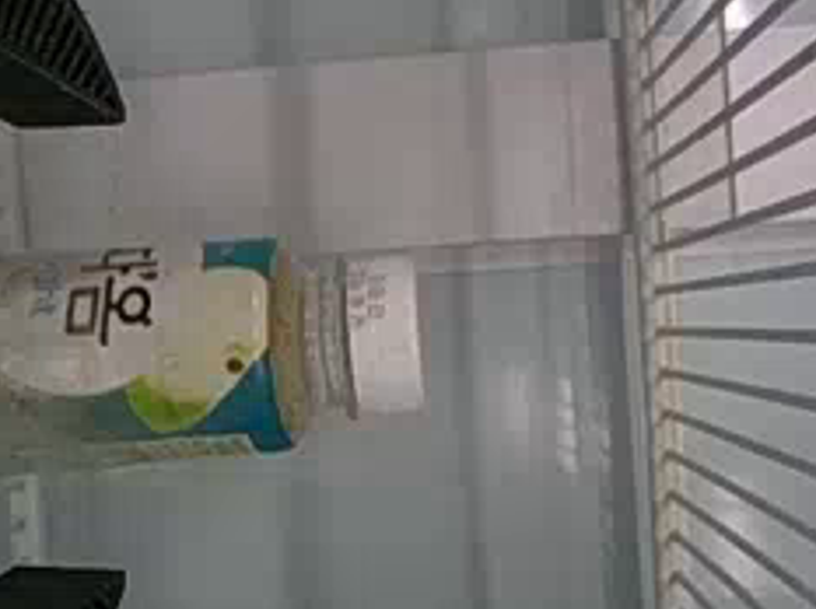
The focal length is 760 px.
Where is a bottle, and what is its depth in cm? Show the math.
Location: (138, 355)
Edges: (83, 258), (100, 463)
Size in the image = sqrt((100 - 83)^2 + (463 - 258)^2) = 206 px
Physical size: about 5.0 cm
Distance from the camera = focal length * physical size / size in the image = 760 * 5.0 / 206 = 18.4 cm
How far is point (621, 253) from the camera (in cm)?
33.9
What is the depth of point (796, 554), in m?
0.34
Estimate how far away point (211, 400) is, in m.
0.17
